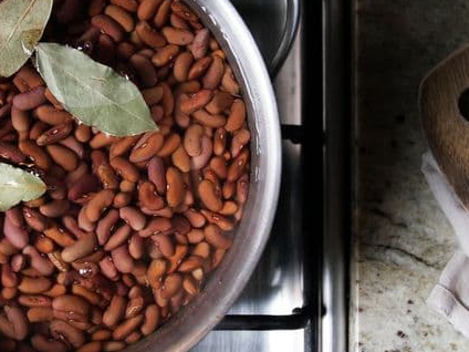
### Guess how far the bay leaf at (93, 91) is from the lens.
534 mm.

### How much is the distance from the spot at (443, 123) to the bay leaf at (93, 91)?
181 mm.

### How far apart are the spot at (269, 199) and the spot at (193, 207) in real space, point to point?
38 mm.

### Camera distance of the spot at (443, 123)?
605 mm.

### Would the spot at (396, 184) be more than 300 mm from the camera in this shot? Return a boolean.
True

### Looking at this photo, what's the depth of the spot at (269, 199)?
538 mm.

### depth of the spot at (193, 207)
558 mm.

